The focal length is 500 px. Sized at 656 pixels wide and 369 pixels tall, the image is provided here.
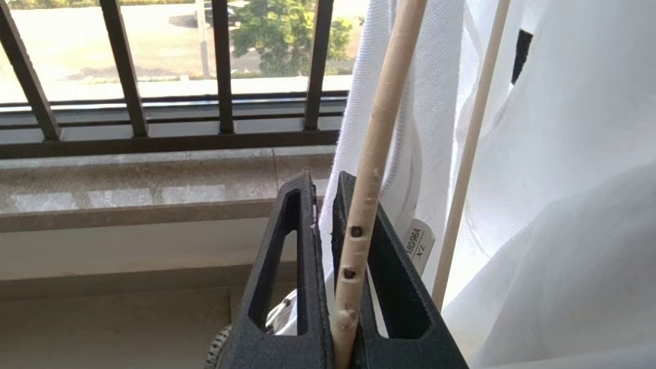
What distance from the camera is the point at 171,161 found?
78.9cm

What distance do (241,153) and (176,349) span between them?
1.270ft

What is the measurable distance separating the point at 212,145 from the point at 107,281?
0.358 m

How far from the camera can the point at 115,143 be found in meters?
0.737

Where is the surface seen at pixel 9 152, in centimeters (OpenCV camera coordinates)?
(-48.7, -5.0, 71.2)

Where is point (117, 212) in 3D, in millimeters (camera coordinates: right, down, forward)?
(-324, 44, 729)

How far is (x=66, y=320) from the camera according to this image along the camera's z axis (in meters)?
0.886

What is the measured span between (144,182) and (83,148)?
106mm

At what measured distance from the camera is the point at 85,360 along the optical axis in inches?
33.21

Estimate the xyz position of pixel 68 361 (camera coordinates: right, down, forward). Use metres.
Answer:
(-0.471, 0.322, 0.838)

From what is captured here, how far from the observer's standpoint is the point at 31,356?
83.5cm

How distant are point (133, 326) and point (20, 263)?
0.231 meters

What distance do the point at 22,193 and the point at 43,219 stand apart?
0.180ft

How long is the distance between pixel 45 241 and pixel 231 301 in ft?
1.204

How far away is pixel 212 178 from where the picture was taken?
0.781m

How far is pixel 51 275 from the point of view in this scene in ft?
2.776

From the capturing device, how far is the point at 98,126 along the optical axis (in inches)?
29.78

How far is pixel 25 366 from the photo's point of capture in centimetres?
82.2
